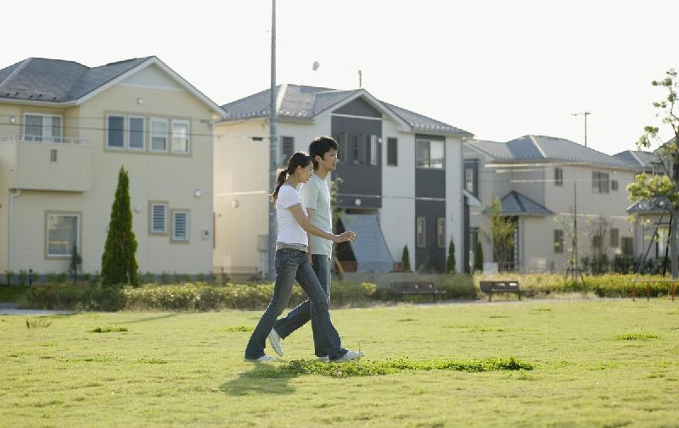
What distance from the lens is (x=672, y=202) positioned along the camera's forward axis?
44.2 meters

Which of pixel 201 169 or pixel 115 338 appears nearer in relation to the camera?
pixel 115 338

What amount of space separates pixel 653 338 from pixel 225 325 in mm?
8064

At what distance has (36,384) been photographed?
10.1 m

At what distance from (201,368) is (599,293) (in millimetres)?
29413

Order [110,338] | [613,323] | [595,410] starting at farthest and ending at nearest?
[613,323]
[110,338]
[595,410]

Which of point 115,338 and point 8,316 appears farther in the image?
point 8,316

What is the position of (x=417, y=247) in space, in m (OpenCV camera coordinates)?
(3.49, 1.49, 54.41)

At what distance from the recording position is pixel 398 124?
53.2 m

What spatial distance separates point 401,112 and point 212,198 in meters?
13.4

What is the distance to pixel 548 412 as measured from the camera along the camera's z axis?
800 centimetres

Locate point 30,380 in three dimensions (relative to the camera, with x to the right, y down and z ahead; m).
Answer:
(-2.66, 1.44, 10.38)

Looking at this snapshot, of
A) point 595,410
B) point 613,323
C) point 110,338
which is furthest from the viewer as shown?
point 613,323

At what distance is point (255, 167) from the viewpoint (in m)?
49.1

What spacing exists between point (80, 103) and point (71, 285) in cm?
1137

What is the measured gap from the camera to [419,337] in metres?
16.5

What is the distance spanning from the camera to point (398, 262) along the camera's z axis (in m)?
52.8

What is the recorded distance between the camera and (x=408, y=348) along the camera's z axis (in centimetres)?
1416

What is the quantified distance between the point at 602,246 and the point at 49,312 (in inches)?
1670

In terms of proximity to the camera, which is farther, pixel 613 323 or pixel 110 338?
pixel 613 323

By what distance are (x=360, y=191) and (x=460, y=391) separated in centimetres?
4251

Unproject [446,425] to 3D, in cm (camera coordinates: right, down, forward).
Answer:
(67, 133, 760)

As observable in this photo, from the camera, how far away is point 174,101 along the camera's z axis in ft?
148
